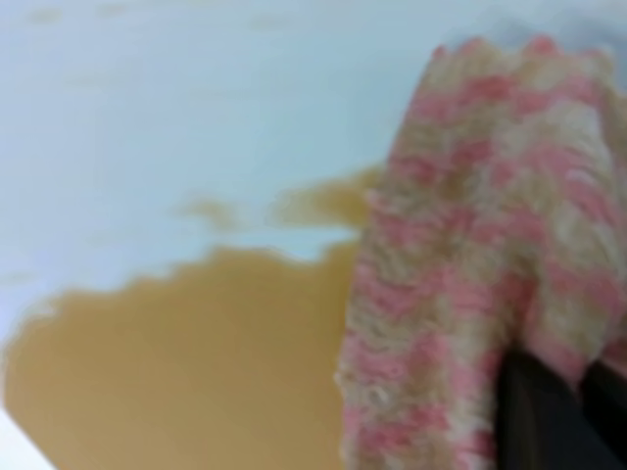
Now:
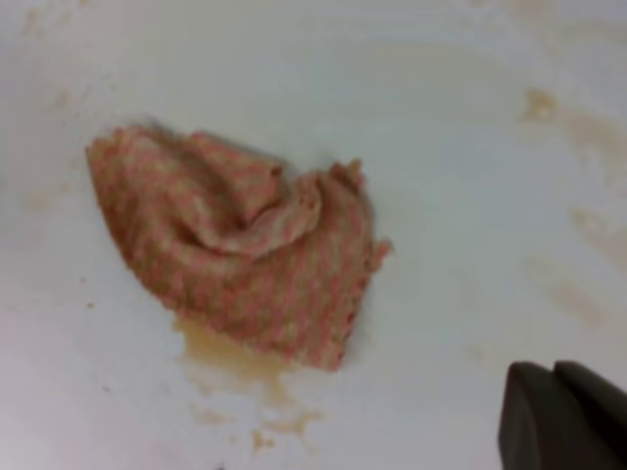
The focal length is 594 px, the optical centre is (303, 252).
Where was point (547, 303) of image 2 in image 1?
out of view
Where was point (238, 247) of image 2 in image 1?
out of view
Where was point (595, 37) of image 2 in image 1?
out of view
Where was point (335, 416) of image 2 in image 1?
out of view
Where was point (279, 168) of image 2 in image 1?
out of view
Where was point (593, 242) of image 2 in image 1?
out of view
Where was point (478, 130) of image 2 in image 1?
out of view
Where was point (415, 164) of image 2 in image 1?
out of view
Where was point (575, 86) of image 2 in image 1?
out of view
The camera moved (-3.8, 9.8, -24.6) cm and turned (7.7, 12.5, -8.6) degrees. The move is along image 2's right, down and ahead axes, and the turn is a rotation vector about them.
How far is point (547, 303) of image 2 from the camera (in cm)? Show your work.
Same point in image 1: out of view, so can't triangulate
Depth ≈ 32.9 cm
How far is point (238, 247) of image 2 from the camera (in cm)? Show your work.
Same point in image 1: out of view, so can't triangulate
Depth ≈ 30.5 cm
